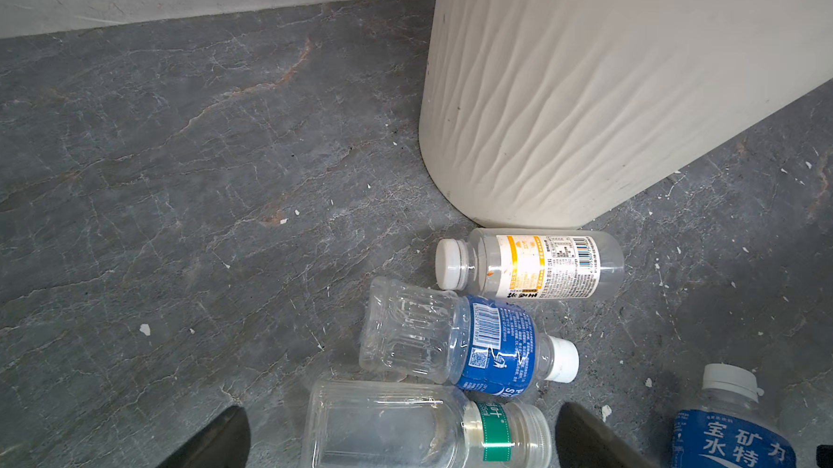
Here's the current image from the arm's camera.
Which edge should a side-to-side scan start from, right or left, if the blue label near column 730, row 454 is meant to come after the orange-and-white label near column 549, row 266?
left

If the orange-and-white label near column 549, row 266 is handed over to where the blue label near column 730, row 454 sits, which way does it travel in the image, right or left?
right

If a horizontal line swept up the image from its bottom edge, which would it touch first, the orange-and-white label near column 549, row 266 or the blue label near column 730, row 454?
the blue label

